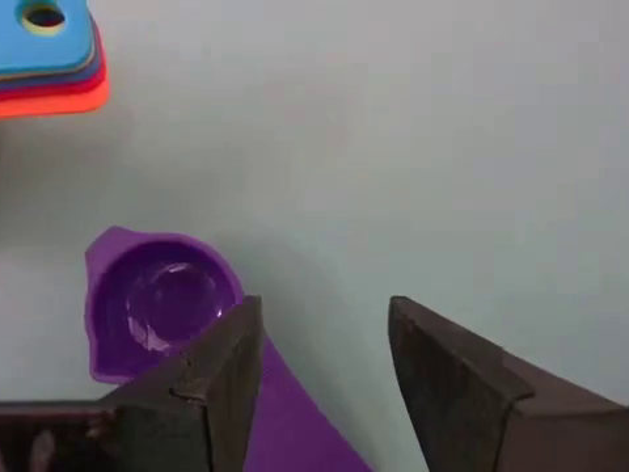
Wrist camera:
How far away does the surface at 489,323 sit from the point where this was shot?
Approx. 6.8 in.
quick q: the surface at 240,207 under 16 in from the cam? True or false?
True.
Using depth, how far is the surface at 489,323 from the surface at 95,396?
Approx. 6.2 in.
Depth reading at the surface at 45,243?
Approx. 6.4 in.
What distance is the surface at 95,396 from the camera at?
Approx. 6.3 in.
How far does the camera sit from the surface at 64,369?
Approx. 6.3 in.
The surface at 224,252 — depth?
Approx. 6.6 in.
